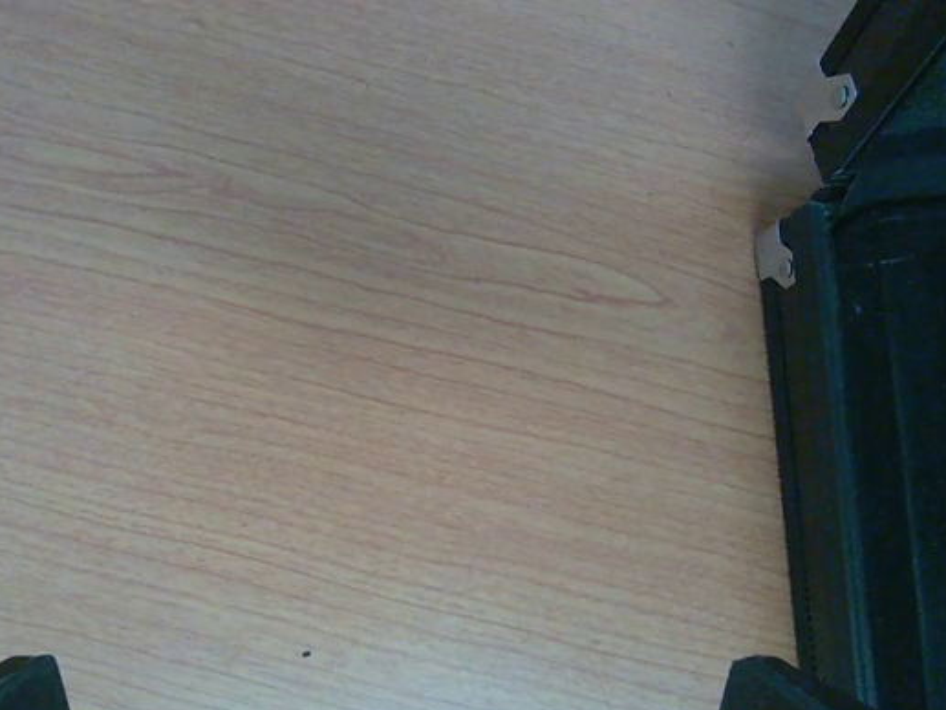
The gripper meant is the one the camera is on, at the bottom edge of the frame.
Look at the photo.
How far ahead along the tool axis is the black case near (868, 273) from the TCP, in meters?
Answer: 0.149
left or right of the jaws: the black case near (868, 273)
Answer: right
